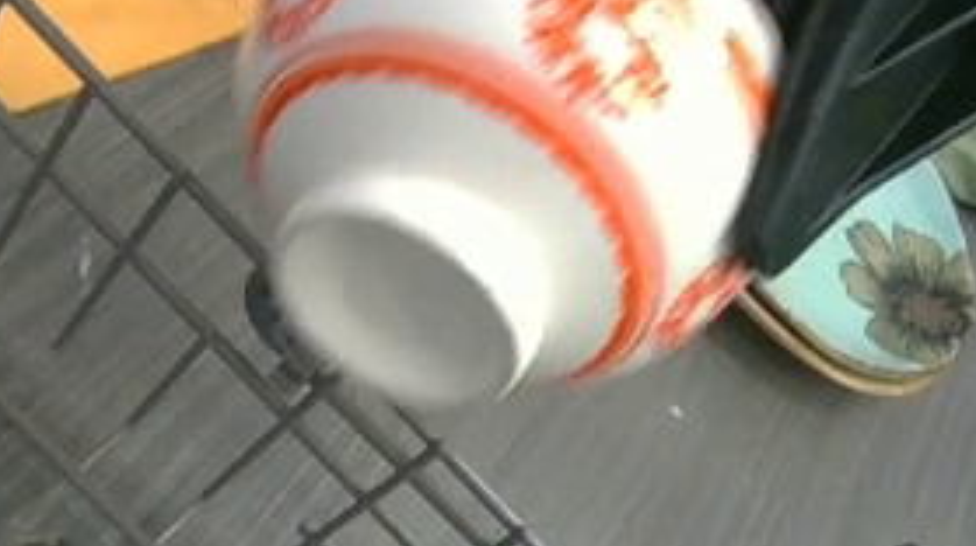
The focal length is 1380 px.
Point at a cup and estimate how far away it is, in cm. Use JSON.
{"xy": [505, 75], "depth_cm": 22.0}
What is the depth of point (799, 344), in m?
0.57
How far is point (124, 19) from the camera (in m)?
0.46
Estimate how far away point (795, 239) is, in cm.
24.7
